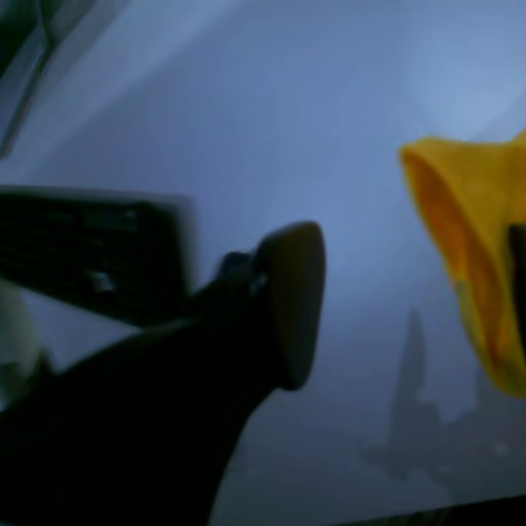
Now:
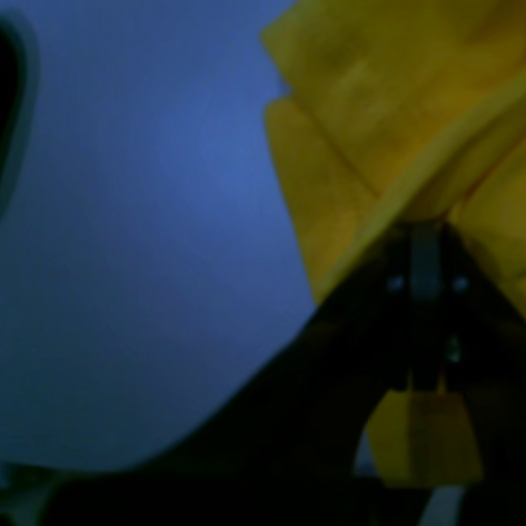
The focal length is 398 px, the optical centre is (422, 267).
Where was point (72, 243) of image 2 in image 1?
[343, 368]
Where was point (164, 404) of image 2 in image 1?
[420, 459]
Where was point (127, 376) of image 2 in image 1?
[392, 445]
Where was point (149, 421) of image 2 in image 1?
[412, 472]
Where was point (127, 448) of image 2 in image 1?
[399, 494]
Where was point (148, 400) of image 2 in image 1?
[408, 458]
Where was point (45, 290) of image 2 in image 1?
[329, 400]
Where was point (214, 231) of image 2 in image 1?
[435, 346]
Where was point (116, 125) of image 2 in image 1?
[363, 297]
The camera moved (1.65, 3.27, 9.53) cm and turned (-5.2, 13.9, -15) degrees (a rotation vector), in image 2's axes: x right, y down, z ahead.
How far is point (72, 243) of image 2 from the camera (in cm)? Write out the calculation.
Match in image 1: (343, 368)
Lens distortion: small
With the camera's turn undone = (343, 368) rotated by (5.2, -13.9, 15) degrees = (217, 299)
Disparity in x = 217 - 72 = 145 px
Pixels from centre = 217 - 422 = -205 px
Depth = (focal length · move right - pixels from centre · move ahead) / disparity = (398 · 1.65 - (-205) · 9.53) / 145 = (656.7 - (-1953.65)) / 145 = 2610.35 / 145 = 18.0 cm
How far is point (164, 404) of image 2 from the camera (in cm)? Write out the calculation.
Match in image 1: (420, 459)
Lens distortion: small
With the camera's turn undone = (420, 459) rotated by (5.2, -13.9, 15) degrees = (278, 404)
Disparity in x = 278 - 164 = 114 px
Pixels from centre = 278 - 422 = -144 px
Depth = (focal length · move right - pixels from centre · move ahead) / disparity = (398 · 1.65 - (-144) · 9.53) / 114 = (656.7 - (-1372.32)) / 114 = 2029.02 / 114 = 17.8 cm
